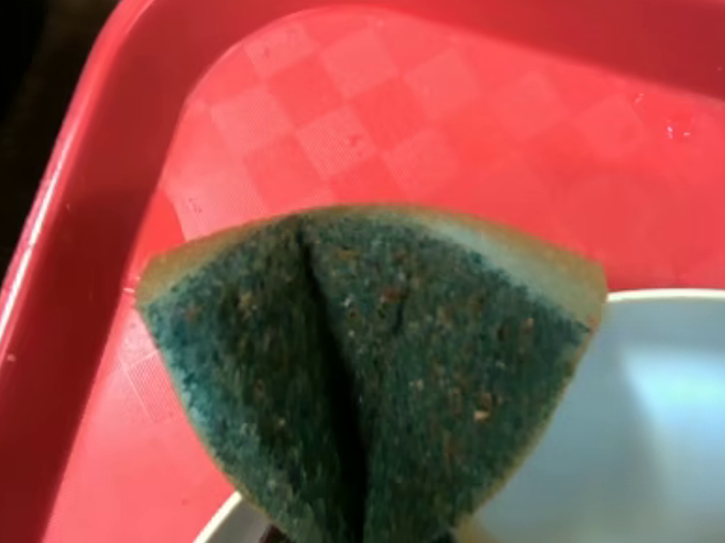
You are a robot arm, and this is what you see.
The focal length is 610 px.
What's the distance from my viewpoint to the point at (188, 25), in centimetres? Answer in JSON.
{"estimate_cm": 11.5}
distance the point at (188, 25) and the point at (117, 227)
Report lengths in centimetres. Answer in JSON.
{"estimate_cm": 4.0}
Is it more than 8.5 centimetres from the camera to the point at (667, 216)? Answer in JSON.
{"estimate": true}
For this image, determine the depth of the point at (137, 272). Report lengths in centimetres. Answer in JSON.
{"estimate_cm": 11.6}
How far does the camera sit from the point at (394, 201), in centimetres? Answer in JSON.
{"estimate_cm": 11.9}
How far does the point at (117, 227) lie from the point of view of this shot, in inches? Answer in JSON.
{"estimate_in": 4.5}
